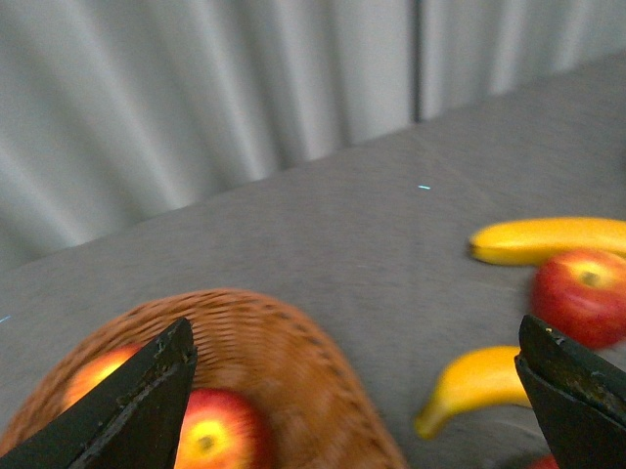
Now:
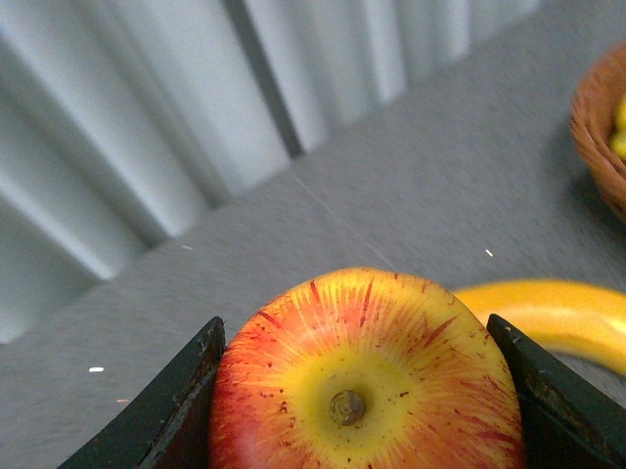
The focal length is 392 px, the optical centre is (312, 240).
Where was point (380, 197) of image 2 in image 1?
[490, 162]
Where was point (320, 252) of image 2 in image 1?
[438, 191]
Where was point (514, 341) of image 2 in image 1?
on the gripper
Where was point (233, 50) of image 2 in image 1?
[405, 25]
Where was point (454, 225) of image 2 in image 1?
[550, 189]
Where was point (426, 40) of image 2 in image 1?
[545, 50]
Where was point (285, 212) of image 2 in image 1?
[408, 160]
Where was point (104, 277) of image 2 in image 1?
[254, 180]
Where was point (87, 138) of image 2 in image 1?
[284, 68]
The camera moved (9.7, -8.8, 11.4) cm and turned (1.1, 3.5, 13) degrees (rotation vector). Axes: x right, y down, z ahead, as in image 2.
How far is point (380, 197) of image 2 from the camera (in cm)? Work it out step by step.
Same point in image 1: (490, 162)
Lens distortion: small
Without the rotation = (490, 162) rotated by (-1.1, -3.5, -13) degrees = (441, 137)
Shift in x = 441 - 380 = 61 px
Pixels from centre = 441 - 312 = 129 px
Depth = (focal length * move right - pixels from centre * move ahead) / shift = (392 * 9.7 - 129 * 11.4) / 61 = (3802.4 - 1470.6) / 61 = 2331.8 / 61 = 38.2 cm
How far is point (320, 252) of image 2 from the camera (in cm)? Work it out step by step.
Same point in image 1: (438, 191)
Lens distortion: small
Without the rotation = (438, 191) rotated by (-1.1, -3.5, -13) degrees = (399, 175)
Shift in x = 399 - 320 = 79 px
Pixels from centre = 399 - 312 = 87 px
Depth = (focal length * move right - pixels from centre * move ahead) / shift = (392 * 9.7 - 87 * 11.4) / 79 = (3802.4 - 991.8) / 79 = 2810.6 / 79 = 35.6 cm
